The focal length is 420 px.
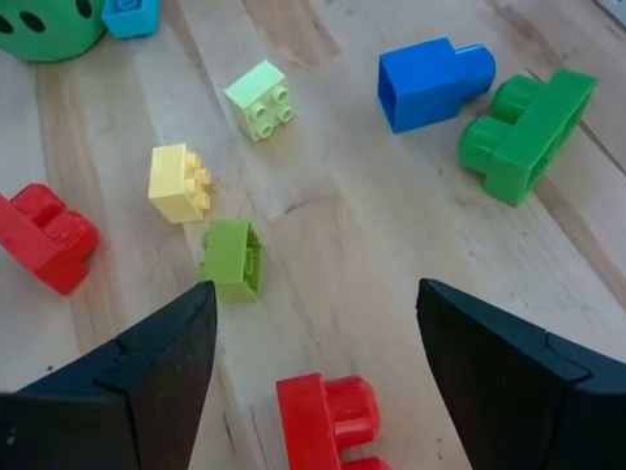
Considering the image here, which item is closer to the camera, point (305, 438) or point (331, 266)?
point (305, 438)

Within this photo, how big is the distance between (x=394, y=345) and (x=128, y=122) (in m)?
0.220

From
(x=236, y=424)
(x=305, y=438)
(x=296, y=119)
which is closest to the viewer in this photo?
(x=305, y=438)

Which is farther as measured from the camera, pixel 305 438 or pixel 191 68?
pixel 191 68

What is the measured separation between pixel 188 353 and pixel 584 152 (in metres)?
0.233

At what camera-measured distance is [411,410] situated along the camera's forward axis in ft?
0.620

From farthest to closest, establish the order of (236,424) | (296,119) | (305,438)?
(296,119), (236,424), (305,438)

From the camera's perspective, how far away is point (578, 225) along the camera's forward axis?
0.214 metres

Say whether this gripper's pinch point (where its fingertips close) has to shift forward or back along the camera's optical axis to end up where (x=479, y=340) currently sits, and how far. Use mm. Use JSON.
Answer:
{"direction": "back", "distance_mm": 29}

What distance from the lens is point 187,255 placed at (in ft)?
0.763

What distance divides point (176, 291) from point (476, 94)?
19.6 cm

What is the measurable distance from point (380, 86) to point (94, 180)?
0.185 m

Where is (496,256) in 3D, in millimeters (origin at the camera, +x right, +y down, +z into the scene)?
(89, 10, 213)

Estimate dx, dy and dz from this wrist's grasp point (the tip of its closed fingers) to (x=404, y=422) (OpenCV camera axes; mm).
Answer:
(36, 64, 78)

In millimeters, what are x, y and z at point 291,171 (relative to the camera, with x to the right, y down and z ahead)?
(-13, -37, 247)

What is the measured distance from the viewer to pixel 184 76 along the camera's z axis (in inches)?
11.38

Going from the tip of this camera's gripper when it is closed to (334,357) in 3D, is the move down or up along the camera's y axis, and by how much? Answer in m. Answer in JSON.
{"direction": "down", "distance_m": 0.040}

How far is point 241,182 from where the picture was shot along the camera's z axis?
0.248m

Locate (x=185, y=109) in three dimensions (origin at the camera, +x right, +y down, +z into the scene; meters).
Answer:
(-0.084, -0.083, 0.276)

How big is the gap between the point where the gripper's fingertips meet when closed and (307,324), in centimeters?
10.4

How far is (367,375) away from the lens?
0.197m

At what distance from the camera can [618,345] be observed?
0.191m

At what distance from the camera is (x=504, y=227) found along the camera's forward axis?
0.715 feet

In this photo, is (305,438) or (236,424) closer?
(305,438)

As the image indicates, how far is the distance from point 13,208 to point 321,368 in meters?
0.185

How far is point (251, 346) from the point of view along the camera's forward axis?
0.208 metres

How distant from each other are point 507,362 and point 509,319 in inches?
0.52
